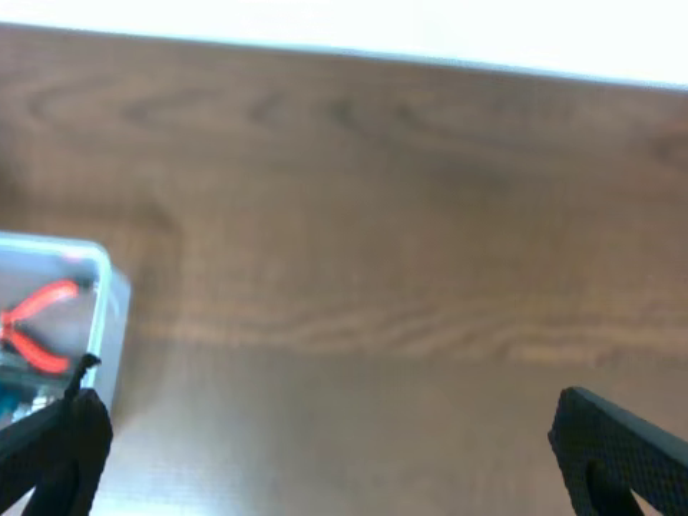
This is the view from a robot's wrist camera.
- Along the viewing direction, how far away is pixel (68, 218)?
- 469 millimeters
- What depth would a depth sensor at the camera report for pixel (419, 189)?
- 525 millimeters
- does pixel (36, 397) sit further than 900 millimeters away from the lens
(Y/N)
- N
- I want to know how far pixel (364, 198) is from the camera.
- 514 millimeters
- Which one is more distant from the lens: pixel (60, 267) or pixel (615, 376)?
- Pixel (615, 376)
- So how far away from us is pixel (224, 297) in this picture?
- 469 millimeters
